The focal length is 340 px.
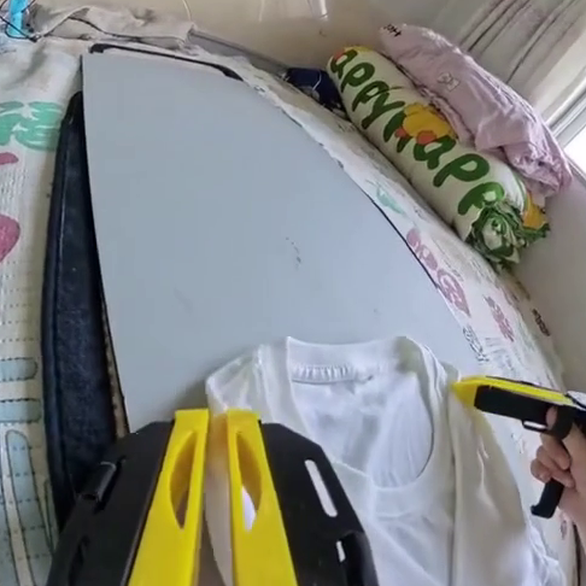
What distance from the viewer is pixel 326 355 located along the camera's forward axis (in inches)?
13.80

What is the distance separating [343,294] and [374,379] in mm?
126

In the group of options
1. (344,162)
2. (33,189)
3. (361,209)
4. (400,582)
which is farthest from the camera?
(344,162)

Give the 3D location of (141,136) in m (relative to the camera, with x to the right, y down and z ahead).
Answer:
(-0.227, -0.271, 0.509)

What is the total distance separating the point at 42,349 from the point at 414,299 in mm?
547

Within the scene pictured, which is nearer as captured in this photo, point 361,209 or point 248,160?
point 248,160

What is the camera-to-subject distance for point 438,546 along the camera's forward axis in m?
0.273

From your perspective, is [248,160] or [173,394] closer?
[173,394]

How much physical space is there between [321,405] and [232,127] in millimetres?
656

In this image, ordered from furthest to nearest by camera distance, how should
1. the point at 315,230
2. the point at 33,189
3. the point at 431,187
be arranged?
the point at 431,187
the point at 315,230
the point at 33,189

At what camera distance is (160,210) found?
38.5 centimetres

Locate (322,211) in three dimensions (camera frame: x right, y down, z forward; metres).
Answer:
(0.054, -0.145, 0.616)

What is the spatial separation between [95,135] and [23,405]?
44.0cm

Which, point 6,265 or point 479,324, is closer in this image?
point 6,265

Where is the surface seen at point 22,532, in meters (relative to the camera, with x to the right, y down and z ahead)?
(-0.162, 0.134, 0.121)

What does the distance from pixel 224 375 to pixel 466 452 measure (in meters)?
0.331

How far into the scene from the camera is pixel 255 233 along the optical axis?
1.466 feet

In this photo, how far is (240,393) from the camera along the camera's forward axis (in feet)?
0.835

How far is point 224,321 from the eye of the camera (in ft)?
1.026

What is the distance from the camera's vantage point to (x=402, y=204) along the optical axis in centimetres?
113.2

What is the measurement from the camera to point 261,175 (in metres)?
0.596

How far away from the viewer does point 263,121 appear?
34.93 inches

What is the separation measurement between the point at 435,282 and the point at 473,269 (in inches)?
23.15
